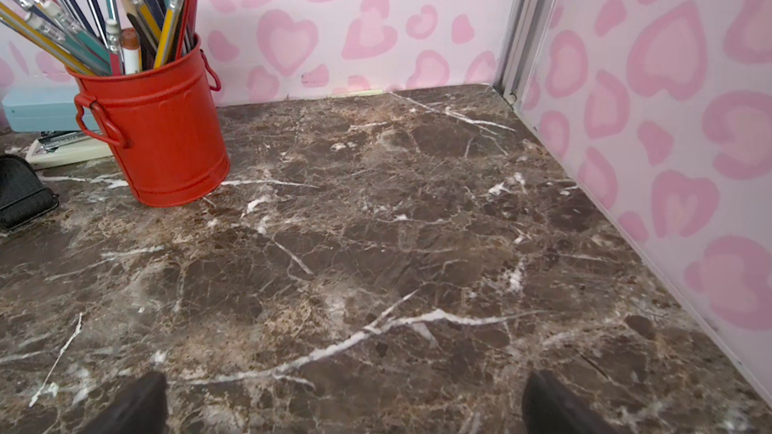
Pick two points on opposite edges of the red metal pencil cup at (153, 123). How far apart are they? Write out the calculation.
Real size ≈ 11.2 cm
Endpoints: (142, 72), (172, 205)
Size in the image = sqrt((172 - 142)^2 + (205 - 72)^2) = 136 px
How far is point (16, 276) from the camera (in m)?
0.28
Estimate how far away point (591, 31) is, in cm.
39.3
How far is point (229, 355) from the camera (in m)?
0.23
